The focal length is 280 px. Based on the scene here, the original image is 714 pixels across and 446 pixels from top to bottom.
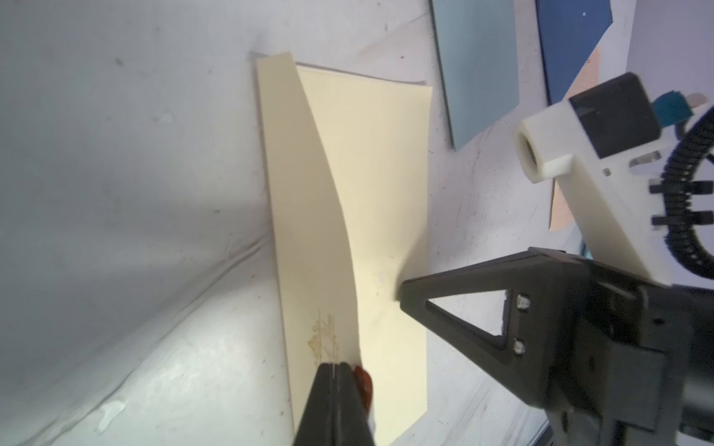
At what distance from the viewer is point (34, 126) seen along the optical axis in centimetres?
7.0

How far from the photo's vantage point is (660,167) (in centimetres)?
12.9

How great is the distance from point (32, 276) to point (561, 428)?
195mm

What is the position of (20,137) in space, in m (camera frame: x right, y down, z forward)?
(-0.091, -0.022, 0.068)

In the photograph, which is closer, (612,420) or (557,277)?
(612,420)

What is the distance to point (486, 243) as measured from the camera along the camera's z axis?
25.9cm

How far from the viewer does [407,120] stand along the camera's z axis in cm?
17.0

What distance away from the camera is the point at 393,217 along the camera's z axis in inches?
6.78

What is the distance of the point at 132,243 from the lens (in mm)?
87

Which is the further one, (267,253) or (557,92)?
(557,92)

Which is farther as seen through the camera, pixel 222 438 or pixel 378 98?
pixel 378 98

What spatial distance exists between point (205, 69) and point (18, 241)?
7.4 centimetres

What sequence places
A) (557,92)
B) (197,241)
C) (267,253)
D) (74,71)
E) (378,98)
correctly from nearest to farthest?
(74,71) → (197,241) → (267,253) → (378,98) → (557,92)

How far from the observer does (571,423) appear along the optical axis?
0.116 metres

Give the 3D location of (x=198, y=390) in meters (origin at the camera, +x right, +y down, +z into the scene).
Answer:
(-0.064, 0.064, 0.108)

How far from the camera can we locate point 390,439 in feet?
0.653

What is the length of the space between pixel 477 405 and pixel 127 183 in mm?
335

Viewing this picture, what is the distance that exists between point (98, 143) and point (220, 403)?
0.340 feet

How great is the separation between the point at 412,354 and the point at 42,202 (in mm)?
206

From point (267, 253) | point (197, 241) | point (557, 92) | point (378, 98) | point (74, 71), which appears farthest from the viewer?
point (557, 92)

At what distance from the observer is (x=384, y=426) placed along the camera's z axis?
0.192m

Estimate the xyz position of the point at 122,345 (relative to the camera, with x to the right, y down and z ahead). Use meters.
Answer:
(-0.080, 0.039, 0.089)

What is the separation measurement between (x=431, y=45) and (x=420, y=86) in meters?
0.025
